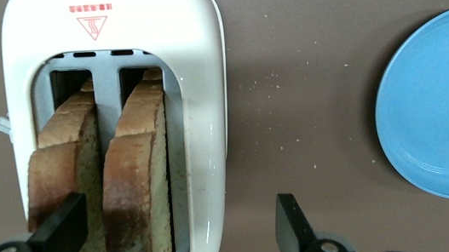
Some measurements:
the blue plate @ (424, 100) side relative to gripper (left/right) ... right
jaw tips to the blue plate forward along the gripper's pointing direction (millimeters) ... 174
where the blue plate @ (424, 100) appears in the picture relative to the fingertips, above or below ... above
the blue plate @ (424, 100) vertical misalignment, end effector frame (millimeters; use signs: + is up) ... 22
